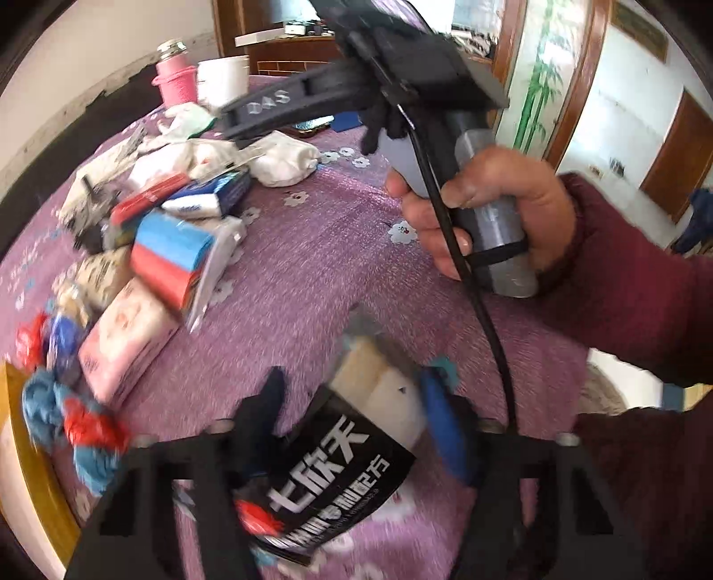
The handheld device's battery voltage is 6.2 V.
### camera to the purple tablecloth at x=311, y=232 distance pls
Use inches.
7.9

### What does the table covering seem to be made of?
It seems to be made of fabric.

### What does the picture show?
A black gripper is at a packet with a black label on a cloth-covered table cluttered with small packs and bags, while a person's hand holds another device above it.

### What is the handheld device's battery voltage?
The handheld device's battery voltage is 6.2 V.

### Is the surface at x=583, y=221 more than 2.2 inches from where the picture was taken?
Yes

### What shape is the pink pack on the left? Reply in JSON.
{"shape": "rectangular block"}

